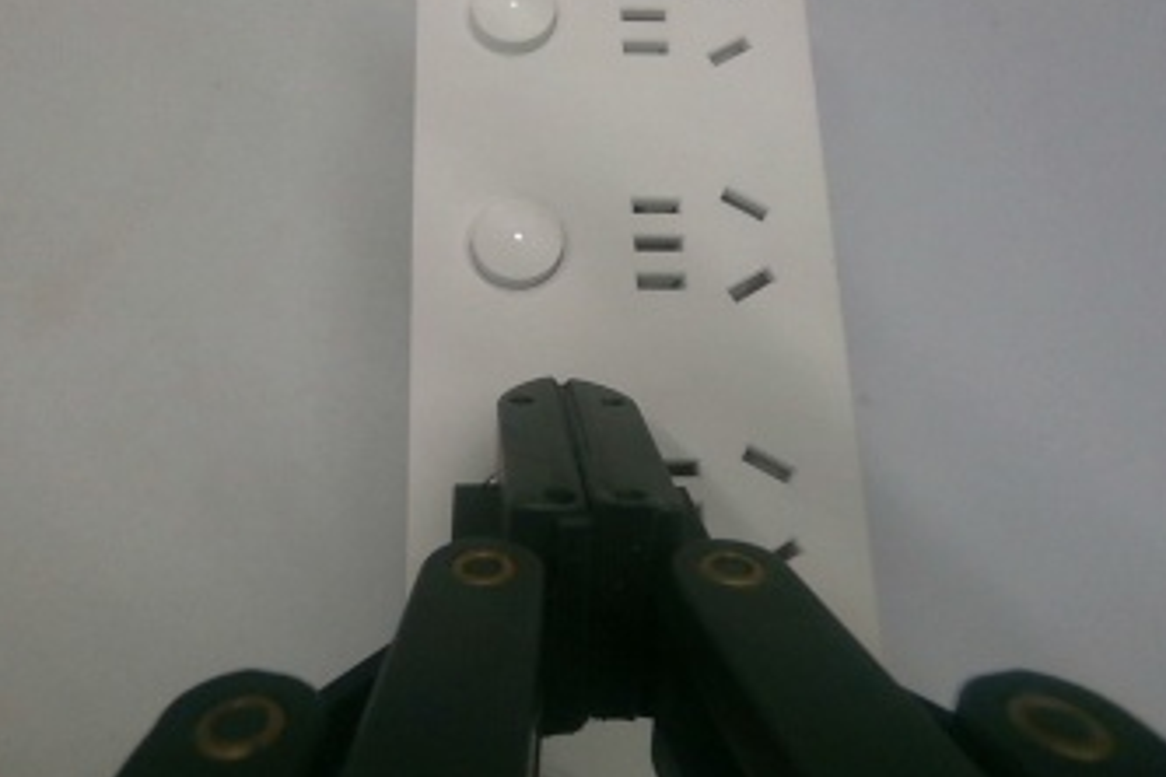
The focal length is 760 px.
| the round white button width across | 0.6 in |
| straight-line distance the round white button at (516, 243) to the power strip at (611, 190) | 0.7 in |
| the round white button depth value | 4.6 in |
